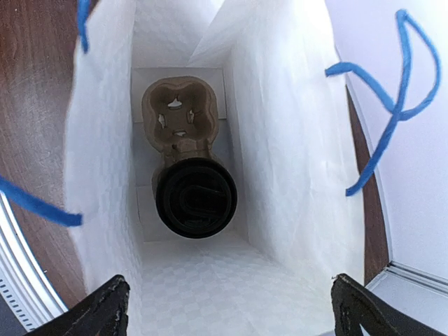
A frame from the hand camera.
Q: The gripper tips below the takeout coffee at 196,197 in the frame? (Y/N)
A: Y
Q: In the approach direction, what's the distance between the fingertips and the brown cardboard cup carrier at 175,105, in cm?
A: about 29.7 centimeters
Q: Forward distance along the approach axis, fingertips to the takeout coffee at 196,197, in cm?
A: about 14.9 centimeters
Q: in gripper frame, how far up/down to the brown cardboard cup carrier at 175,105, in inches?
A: 1.3 inches up
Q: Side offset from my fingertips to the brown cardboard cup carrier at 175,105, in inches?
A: 3.3 inches left
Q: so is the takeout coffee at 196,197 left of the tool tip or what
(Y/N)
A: Y
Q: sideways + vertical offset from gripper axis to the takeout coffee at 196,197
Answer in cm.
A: 3.5 centimeters left, 4.1 centimeters down
